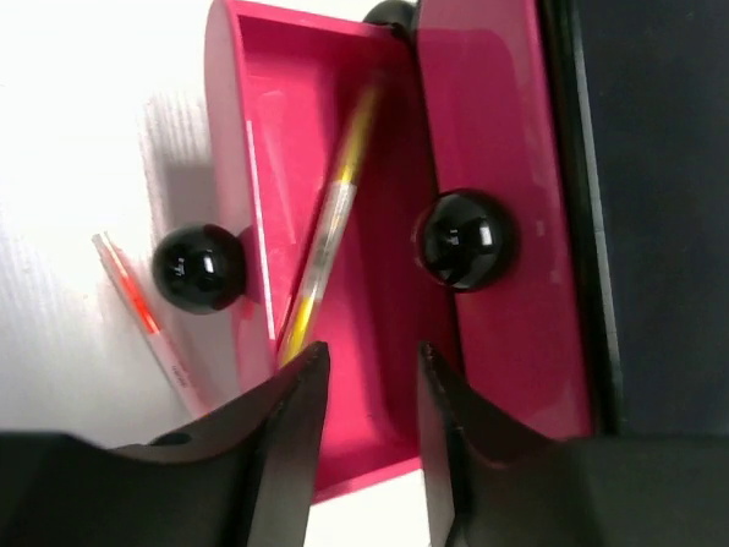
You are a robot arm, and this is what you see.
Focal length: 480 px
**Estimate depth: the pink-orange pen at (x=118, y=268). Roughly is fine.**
23 cm

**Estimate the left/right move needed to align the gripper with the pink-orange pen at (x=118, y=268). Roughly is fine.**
12 cm to the left

